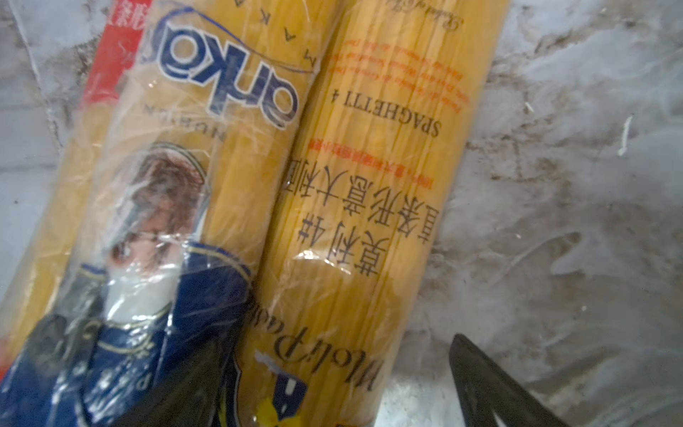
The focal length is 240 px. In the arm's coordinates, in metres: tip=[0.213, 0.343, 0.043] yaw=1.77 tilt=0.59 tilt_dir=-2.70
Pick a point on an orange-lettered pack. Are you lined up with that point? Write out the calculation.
Orange-lettered pack: pixel (369, 185)
Where the gripper would land: (333, 348)
Offset right in the image ≈ 0.016 m
Offset up in the image ≈ 0.059 m
Image right, in the arm's axes = (cos(yaw), sin(yaw)) = (cos(1.77), sin(1.77)) = (-0.198, 0.980)
Image up, in the arm's axes = (-sin(yaw), cos(yaw)) = (-0.980, -0.198)
Move = offset right * image right + offset up * image up = 0.016 * (-0.198, 0.980) + 0.059 * (-0.980, -0.198) = (-0.061, 0.004) m
Goal = tip + move = (0.213, 0.343) + (-0.061, 0.004) = (0.152, 0.347) m
Distance to move = sqrt((-0.061)^2 + 0.004^2) = 0.061 m
Lined up (within 0.02 m)? 0.061 >= 0.02, so no
